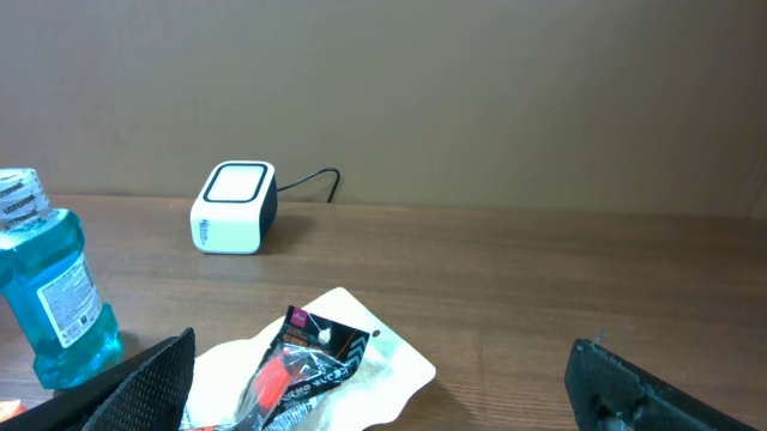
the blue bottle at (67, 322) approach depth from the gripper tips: 159 millimeters.
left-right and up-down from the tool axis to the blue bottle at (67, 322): 239 millimeters to the left, 126 millimeters down.
